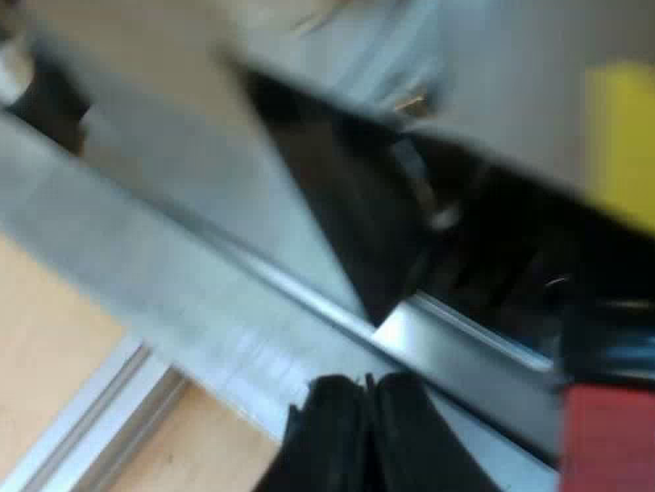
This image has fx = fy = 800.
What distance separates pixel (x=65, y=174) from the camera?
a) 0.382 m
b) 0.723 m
a)
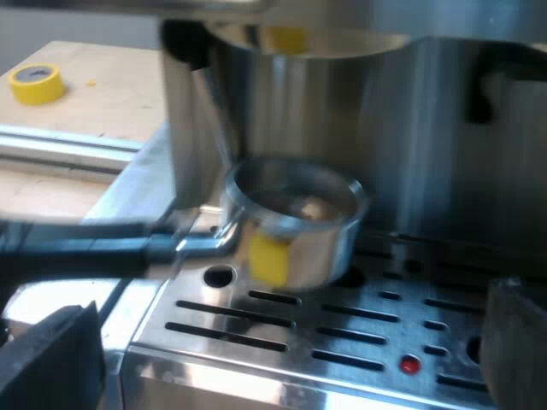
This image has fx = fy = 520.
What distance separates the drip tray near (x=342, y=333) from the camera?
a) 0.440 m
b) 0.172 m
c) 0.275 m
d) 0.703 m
c)
